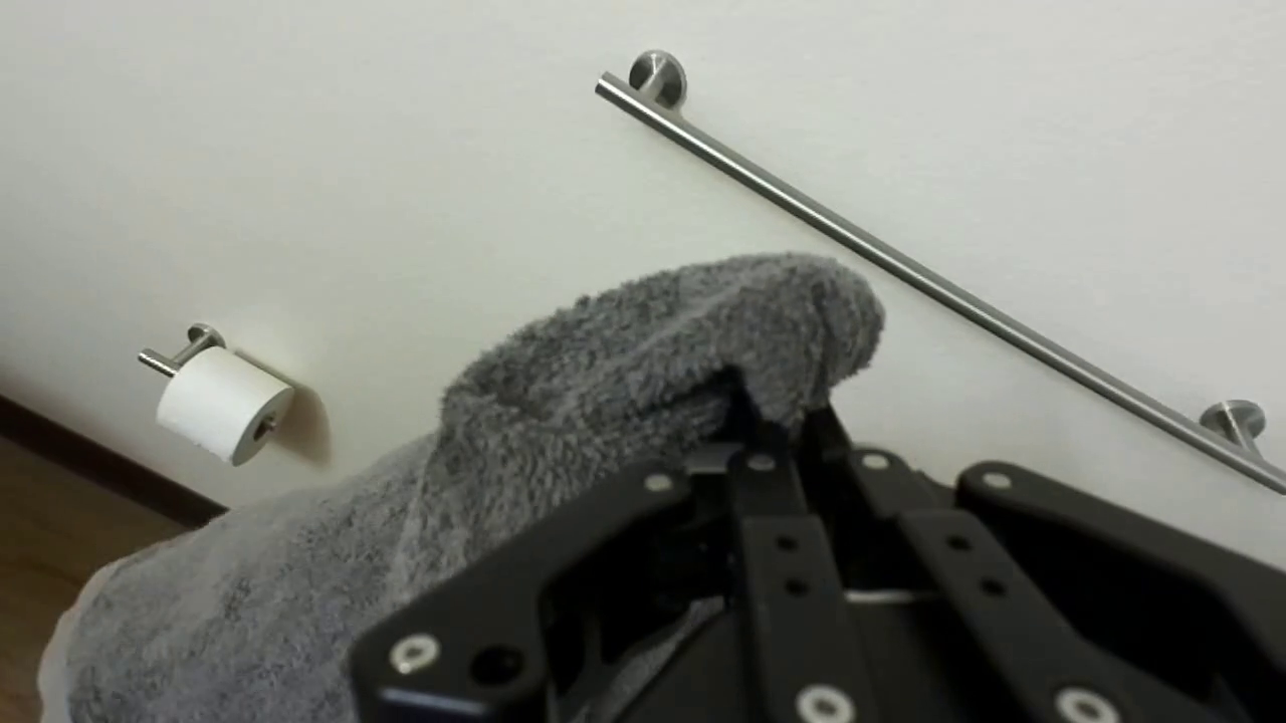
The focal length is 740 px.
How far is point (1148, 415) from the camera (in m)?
0.598
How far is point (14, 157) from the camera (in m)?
0.880
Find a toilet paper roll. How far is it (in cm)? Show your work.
Location: (216, 407)
Edge pixels: (200, 446), (247, 363)
Apparent span = √((247 - 200)² + (446 - 363)²) = 95 px
True span ≈ 11.5 cm
Distance from the camera = focal length × true span / apparent span = 740 × 11.5 / 95 = 89.6 cm
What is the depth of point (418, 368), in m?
0.914
